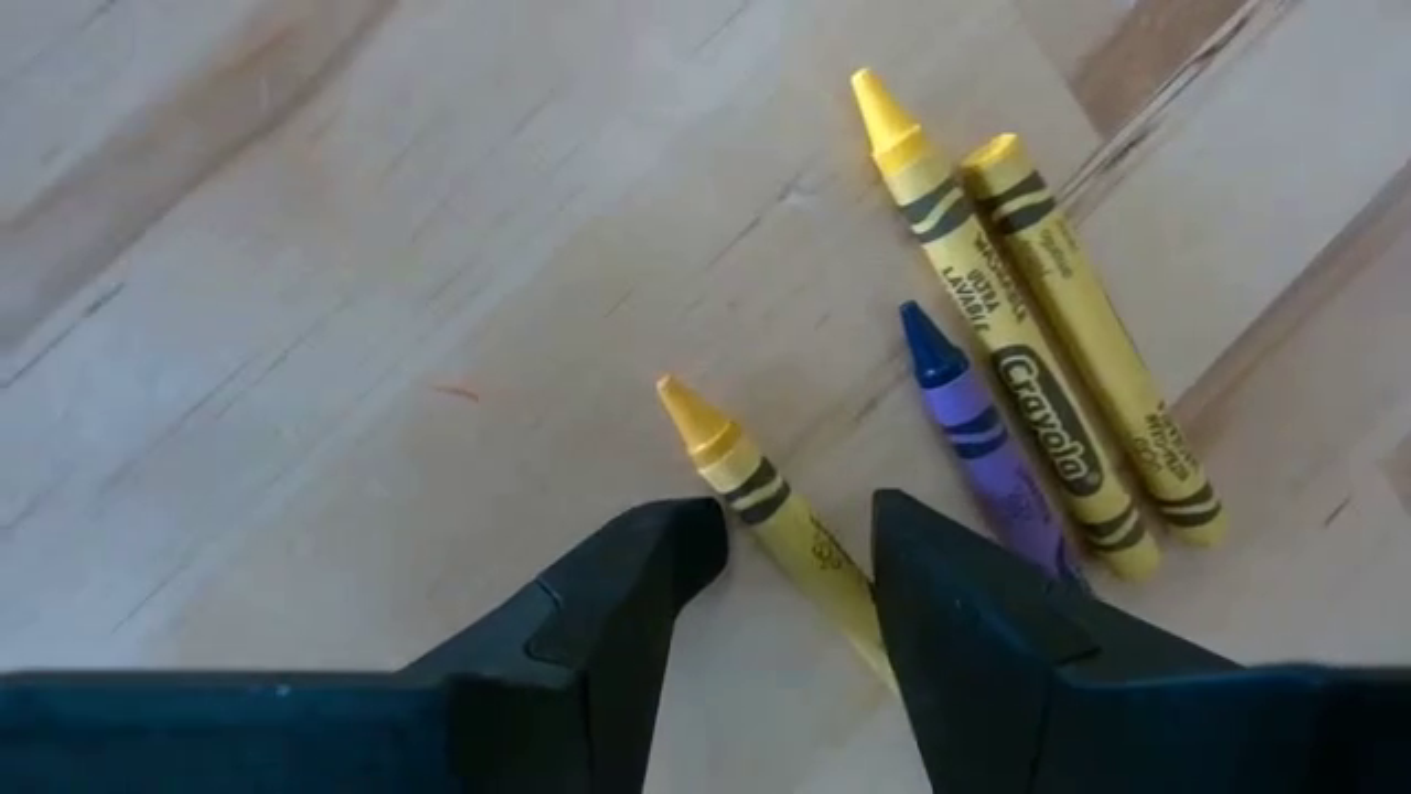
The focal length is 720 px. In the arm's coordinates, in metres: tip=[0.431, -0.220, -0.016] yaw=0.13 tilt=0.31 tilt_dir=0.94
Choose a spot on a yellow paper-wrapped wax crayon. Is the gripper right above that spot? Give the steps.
Yellow paper-wrapped wax crayon: at (761, 497)
Spot straight below the gripper: (776, 527)
Gap right in the image ≈ -0.004 m
Gap up in the image ≈ 0.007 m
Image right, in the arm's axes = (cos(yaw), sin(yaw)) = (cos(0.13), sin(0.13)) = (0.992, 0.130)
Image up, in the arm's axes = (-sin(yaw), cos(yaw)) = (-0.130, 0.992)
Move = gap right × image right + gap up × image up = -0.004 × (0.992, 0.130) + 0.007 × (-0.130, 0.992) = (-0.005, 0.006) m
Goal = tip + move = (0.431, -0.220) + (-0.005, 0.006) = (0.426, -0.214) m
Length of the move = √((-0.005)² + 0.006²) = 0.008 m
Lined up (within 0.02 m)? 0.008 < 0.02, so yes
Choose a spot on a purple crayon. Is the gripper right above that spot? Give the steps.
Purple crayon: at (982, 444)
Spot straight below the gripper: (776, 527)
Gap right in the image ≈ 0.029 m
Gap up in the image ≈ 0.013 m
Image right, in the arm's axes = (cos(yaw), sin(yaw)) = (cos(0.13), sin(0.13)) = (0.992, 0.130)
Image up, in the arm's axes = (-sin(yaw), cos(yaw)) = (-0.130, 0.992)
Move = gap right × image right + gap up × image up = 0.029 × (0.992, 0.130) + 0.013 × (-0.130, 0.992) = (0.027, 0.017) m
Goal = tip + move = (0.431, -0.220) + (0.027, 0.017) = (0.458, -0.203) m
Length of the move = √(0.027² + 0.017²) = 0.032 m
Lined up (within 0.02 m)? 0.032 ≥ 0.02, so no
